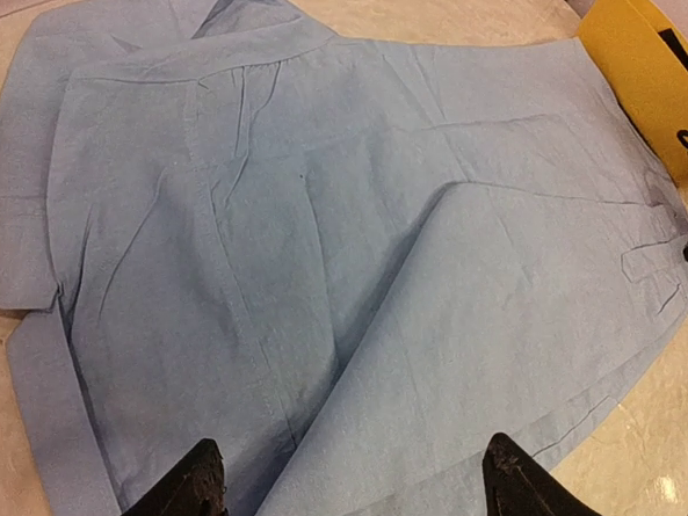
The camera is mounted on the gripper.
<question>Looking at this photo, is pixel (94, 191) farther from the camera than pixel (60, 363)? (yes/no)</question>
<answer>yes</answer>
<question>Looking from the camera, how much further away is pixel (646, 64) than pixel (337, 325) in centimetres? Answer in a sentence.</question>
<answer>My estimate is 14.4 cm.</answer>
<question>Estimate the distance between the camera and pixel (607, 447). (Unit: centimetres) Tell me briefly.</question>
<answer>About 25.0 cm.</answer>
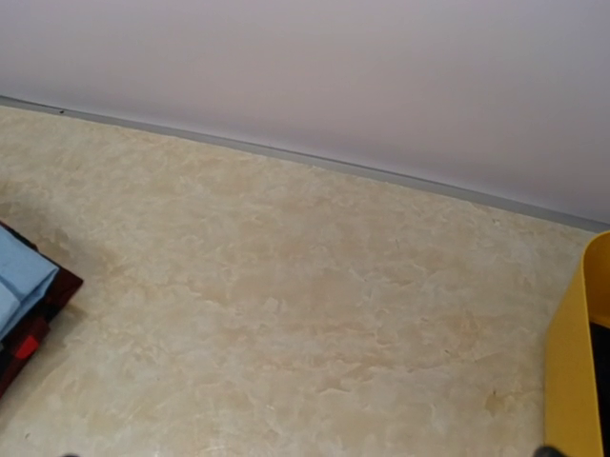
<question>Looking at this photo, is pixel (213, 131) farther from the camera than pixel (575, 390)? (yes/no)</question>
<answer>yes</answer>
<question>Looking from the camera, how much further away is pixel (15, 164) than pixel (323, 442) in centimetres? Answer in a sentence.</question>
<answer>My estimate is 24.3 cm.</answer>
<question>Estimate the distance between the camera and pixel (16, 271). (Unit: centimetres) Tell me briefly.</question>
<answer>About 39.6 cm.</answer>
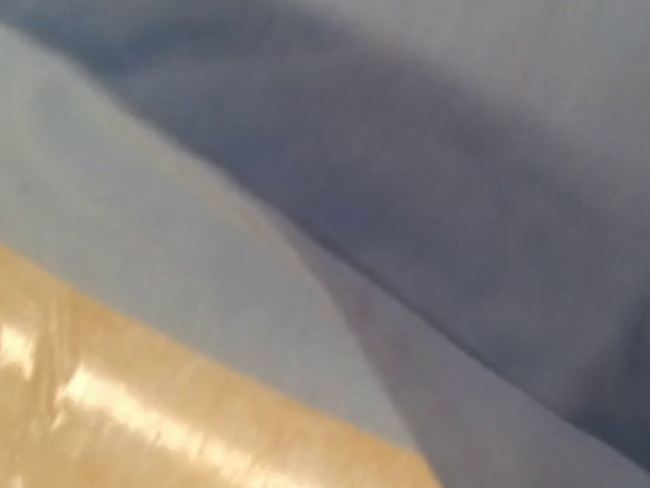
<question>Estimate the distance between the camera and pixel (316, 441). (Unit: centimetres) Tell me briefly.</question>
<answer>About 20.8 cm.</answer>
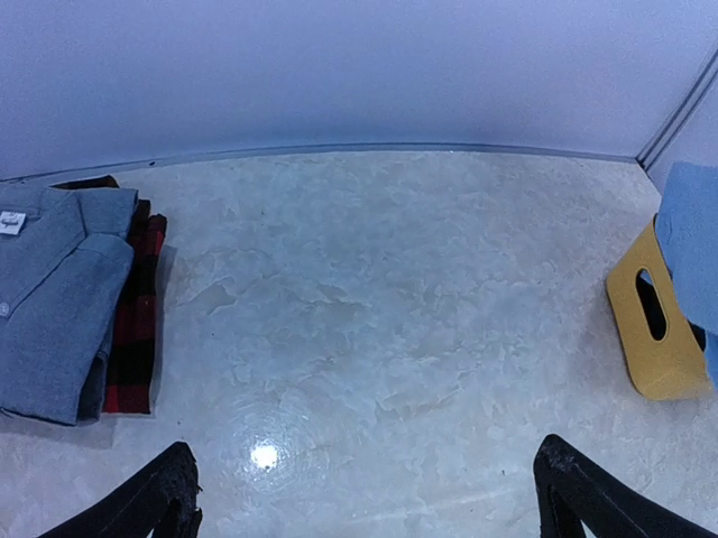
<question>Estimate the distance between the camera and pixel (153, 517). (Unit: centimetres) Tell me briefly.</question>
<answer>About 6.9 cm.</answer>
